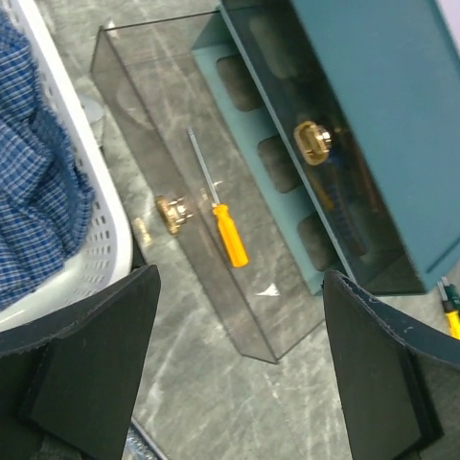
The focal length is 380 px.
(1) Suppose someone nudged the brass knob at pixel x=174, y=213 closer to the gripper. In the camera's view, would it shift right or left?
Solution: right
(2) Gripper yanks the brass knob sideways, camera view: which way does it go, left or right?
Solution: right
